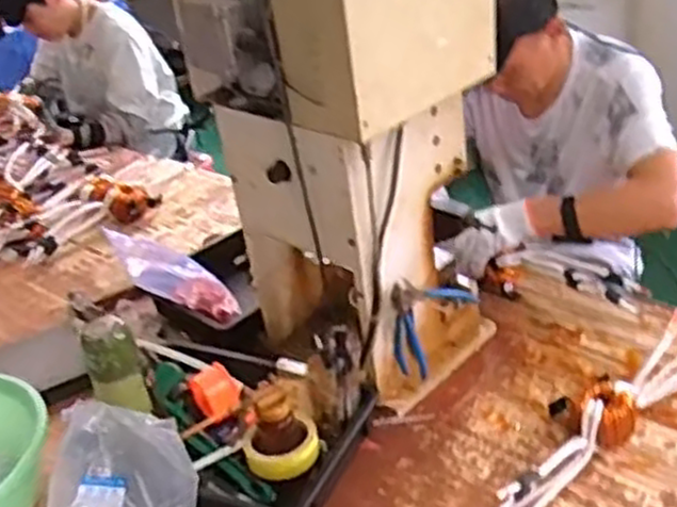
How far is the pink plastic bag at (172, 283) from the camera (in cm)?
133.0
